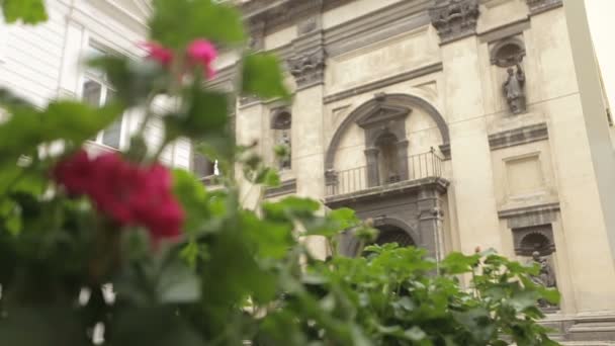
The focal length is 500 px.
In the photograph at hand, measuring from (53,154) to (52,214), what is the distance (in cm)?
9

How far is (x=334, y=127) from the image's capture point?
11.2m

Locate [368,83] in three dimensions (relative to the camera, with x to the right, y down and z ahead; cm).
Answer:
(134, -196, 1085)

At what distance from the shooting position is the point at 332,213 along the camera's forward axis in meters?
1.30

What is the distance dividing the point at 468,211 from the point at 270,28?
692 cm

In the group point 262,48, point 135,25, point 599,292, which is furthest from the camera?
point 262,48

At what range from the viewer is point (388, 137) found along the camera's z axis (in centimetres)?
1059

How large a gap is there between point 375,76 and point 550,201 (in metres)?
4.43

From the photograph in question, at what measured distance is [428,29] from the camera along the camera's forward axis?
1044cm

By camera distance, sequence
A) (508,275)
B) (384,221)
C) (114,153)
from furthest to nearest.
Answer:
(384,221) > (508,275) > (114,153)

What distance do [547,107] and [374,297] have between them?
8857 mm

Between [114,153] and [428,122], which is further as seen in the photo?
[428,122]

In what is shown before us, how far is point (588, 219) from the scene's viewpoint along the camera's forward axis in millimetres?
8062

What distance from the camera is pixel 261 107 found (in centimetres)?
1230

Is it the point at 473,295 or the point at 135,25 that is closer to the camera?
the point at 473,295

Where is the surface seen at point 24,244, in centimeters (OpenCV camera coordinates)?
(-34, 9, 60)

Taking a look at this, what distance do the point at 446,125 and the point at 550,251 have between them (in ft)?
9.65

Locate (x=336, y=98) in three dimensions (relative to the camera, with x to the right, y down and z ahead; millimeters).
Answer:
(655, -1689, 11266)

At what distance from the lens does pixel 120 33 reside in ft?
16.8

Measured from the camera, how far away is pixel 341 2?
38.4ft

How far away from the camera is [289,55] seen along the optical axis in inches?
480

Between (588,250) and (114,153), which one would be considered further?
(588,250)

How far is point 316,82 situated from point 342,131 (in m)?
1.40
